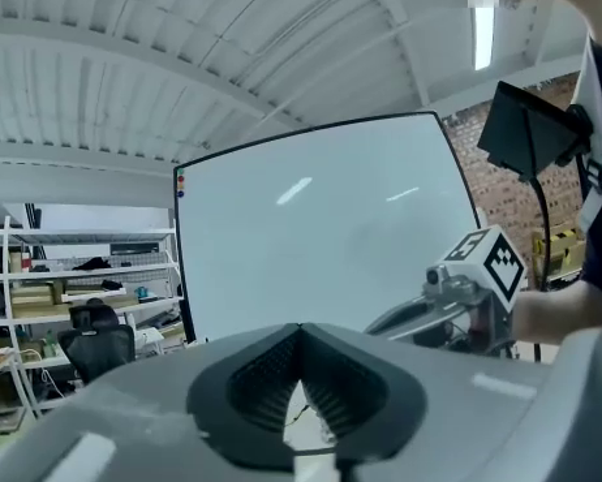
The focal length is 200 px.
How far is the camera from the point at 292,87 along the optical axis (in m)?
1.658

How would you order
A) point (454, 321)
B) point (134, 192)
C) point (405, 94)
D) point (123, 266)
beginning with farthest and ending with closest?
1. point (134, 192)
2. point (405, 94)
3. point (123, 266)
4. point (454, 321)

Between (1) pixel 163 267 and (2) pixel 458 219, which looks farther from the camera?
(1) pixel 163 267

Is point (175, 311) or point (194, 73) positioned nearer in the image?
point (194, 73)

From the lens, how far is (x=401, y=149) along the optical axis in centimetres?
66.2

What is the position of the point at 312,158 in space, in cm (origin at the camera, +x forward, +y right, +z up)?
(68.8, 4.3, 30.6)

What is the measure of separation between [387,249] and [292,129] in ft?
6.571

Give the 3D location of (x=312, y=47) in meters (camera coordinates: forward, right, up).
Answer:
(1.219, 0.113, 1.627)

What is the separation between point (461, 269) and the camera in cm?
18.1

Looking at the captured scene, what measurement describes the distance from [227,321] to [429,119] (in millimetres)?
1141

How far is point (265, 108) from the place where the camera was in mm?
1738

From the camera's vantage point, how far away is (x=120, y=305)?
1.524 metres

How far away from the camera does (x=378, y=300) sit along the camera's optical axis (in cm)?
63.6

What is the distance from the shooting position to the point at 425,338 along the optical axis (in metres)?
0.152

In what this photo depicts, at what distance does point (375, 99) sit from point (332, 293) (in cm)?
247.7

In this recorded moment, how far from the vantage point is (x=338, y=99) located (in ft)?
6.348

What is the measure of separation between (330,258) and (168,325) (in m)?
2.233

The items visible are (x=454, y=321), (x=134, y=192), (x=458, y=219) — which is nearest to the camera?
(x=454, y=321)

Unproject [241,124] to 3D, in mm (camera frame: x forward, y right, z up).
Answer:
(2016, -692, 1367)

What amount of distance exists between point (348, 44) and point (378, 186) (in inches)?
63.45

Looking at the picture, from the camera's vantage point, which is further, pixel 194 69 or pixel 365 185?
pixel 194 69

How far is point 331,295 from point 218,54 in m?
1.882

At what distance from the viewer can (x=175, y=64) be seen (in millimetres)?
983
